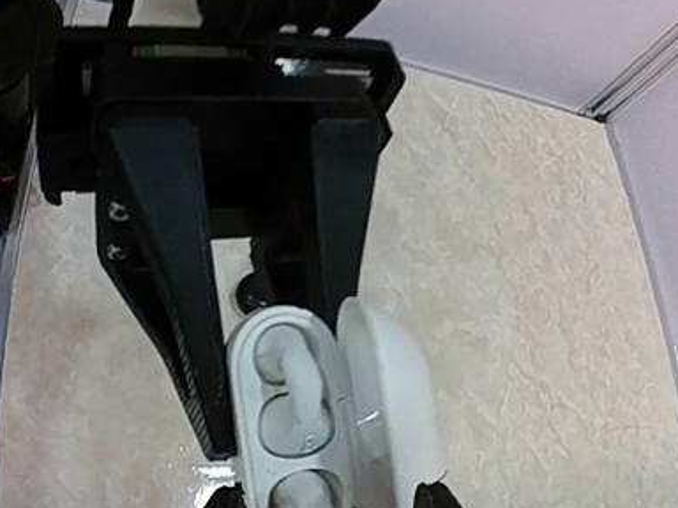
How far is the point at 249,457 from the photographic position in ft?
0.38

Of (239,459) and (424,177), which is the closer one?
(239,459)

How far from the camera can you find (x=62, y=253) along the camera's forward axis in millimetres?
430

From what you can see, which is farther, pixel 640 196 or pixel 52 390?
pixel 640 196

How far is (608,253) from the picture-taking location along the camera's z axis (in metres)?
0.69

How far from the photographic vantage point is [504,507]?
49.4cm

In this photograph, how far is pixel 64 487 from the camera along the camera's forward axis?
365mm

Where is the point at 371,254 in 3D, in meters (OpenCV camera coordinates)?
(0.029, 0.001, 0.545)

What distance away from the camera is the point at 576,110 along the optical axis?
2.822ft

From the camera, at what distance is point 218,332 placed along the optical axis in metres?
0.12

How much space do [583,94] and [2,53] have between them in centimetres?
77.6

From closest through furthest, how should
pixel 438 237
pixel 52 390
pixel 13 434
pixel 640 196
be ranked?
pixel 13 434 → pixel 52 390 → pixel 438 237 → pixel 640 196

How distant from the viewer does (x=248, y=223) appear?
18.2 centimetres

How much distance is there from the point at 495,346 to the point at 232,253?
263 mm

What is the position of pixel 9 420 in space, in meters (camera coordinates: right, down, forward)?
(-0.227, 0.120, 0.367)

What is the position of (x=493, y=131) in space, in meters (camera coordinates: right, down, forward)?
(0.183, -0.143, 0.686)

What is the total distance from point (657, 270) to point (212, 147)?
0.74 m

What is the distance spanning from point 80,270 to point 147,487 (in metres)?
0.17

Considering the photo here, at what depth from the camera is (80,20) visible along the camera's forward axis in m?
0.53

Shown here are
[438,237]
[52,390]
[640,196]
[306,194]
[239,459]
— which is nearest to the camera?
[239,459]

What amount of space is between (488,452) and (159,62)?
0.47 metres

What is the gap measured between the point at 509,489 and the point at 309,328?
456 millimetres

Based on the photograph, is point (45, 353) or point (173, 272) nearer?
point (173, 272)
